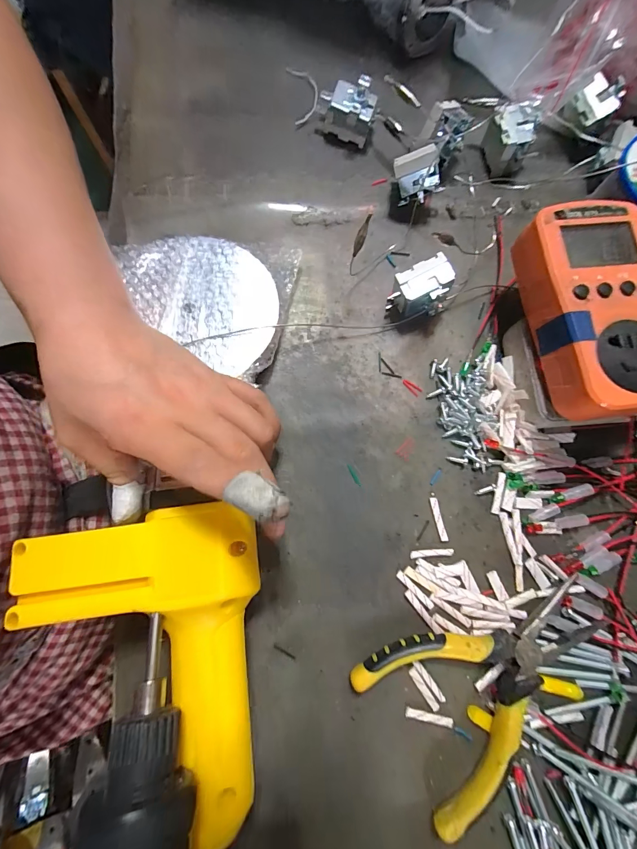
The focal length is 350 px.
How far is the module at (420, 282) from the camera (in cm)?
24.7
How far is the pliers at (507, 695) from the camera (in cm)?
20.4
